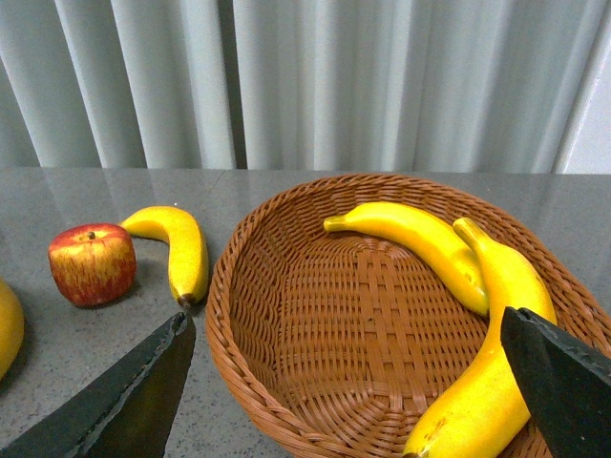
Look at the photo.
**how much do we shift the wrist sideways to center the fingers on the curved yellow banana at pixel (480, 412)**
3.2 in to the right

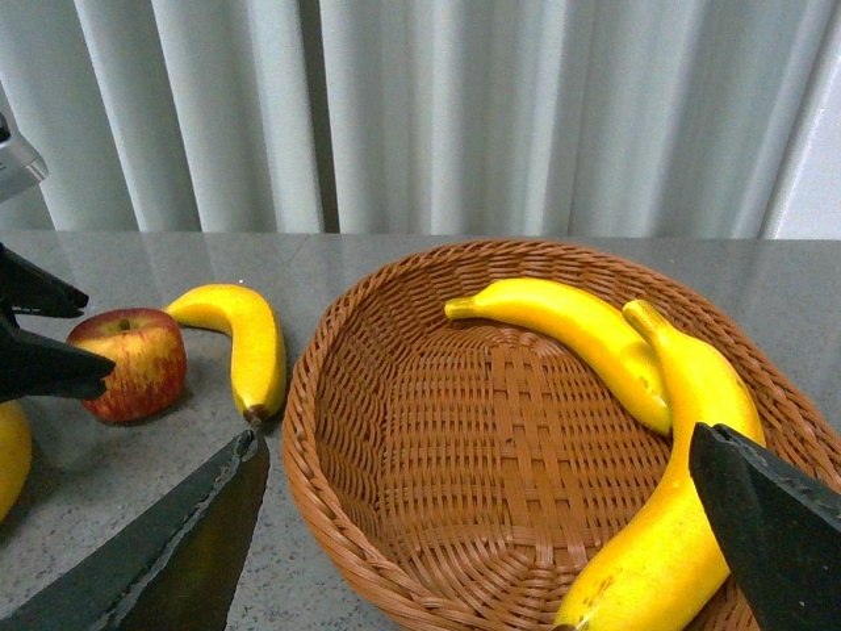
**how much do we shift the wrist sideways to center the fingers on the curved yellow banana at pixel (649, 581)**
2.9 in to the right

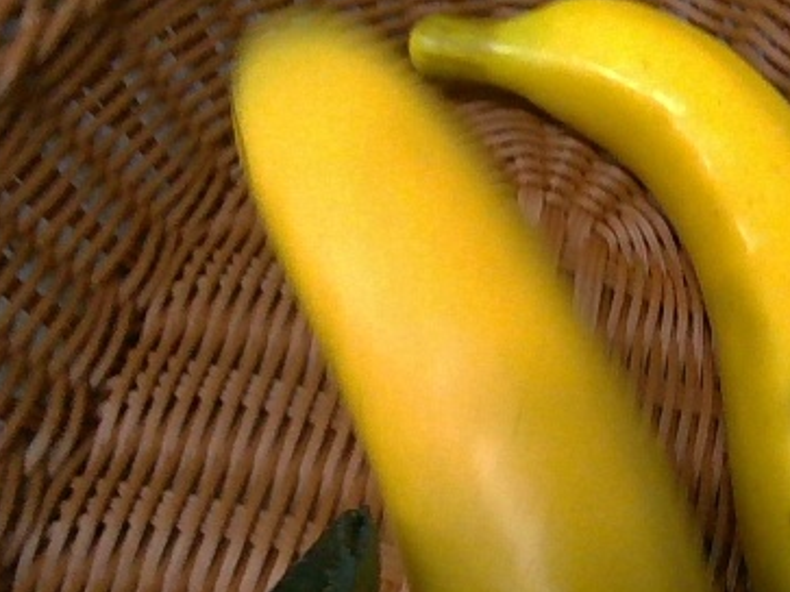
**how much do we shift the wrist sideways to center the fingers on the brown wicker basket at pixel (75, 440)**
4.1 in to the left

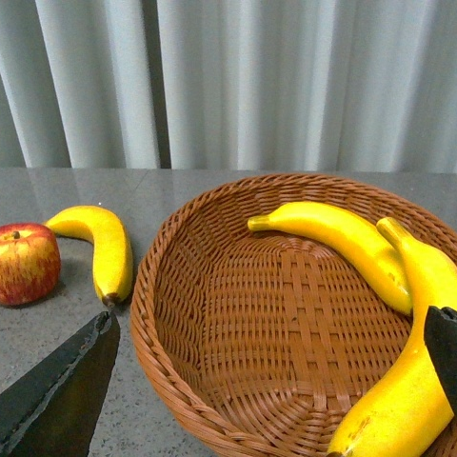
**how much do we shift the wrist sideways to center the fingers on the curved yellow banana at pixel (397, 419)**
3.0 in to the right

